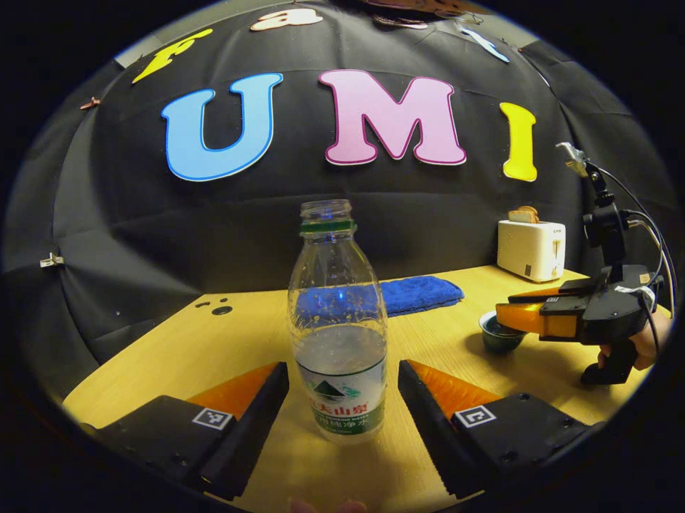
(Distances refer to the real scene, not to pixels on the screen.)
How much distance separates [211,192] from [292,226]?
0.225m

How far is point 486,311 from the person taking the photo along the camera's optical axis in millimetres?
373

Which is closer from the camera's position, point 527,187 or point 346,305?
point 346,305

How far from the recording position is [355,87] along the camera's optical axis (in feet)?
1.340

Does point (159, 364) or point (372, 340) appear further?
point (159, 364)

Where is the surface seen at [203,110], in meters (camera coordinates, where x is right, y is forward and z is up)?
(-0.344, 0.380, 0.417)

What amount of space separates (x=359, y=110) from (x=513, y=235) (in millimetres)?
563

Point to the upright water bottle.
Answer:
[342, 335]

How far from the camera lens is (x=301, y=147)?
1.512ft

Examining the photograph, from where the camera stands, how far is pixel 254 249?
537 millimetres

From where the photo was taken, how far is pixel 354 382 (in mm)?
112

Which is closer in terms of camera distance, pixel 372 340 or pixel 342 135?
pixel 372 340

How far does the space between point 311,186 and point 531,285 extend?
2.082ft

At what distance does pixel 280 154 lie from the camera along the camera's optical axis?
0.461m

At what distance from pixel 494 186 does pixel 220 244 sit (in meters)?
0.782

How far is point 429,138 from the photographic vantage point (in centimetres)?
47.1

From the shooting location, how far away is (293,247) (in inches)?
21.54

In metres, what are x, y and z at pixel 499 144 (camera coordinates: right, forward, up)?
(0.473, 0.494, 0.386)
